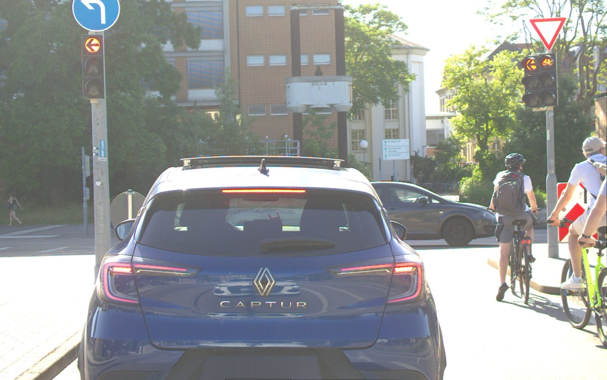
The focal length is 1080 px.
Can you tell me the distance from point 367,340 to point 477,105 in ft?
249

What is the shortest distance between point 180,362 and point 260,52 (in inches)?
2968

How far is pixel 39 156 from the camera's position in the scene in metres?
51.3

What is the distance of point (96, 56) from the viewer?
53865 mm

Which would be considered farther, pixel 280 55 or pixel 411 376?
pixel 280 55

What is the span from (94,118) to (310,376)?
4848 cm

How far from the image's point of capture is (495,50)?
69044 mm

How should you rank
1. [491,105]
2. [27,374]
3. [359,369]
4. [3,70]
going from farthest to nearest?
[491,105] → [3,70] → [27,374] → [359,369]

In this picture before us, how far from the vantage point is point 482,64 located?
7893cm

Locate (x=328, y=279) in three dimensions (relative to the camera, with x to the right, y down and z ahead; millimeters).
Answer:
(123, 417, 4869)

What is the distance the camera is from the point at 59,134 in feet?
166

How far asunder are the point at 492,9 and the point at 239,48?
19.9 m

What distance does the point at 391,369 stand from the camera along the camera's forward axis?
4915mm

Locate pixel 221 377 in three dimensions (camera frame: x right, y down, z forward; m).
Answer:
(-0.36, 0.85, 4.87)

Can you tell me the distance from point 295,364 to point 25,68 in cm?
4814

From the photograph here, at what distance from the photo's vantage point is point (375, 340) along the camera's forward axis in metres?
4.90

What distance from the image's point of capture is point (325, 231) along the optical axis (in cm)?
510

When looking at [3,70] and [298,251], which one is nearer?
[298,251]

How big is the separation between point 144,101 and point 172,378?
1948 inches

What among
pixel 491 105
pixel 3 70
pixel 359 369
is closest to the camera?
pixel 359 369

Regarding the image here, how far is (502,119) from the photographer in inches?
3055

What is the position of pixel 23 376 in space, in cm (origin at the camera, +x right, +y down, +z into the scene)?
(-195, 132, 760)

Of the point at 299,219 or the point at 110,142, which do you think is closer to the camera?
the point at 299,219
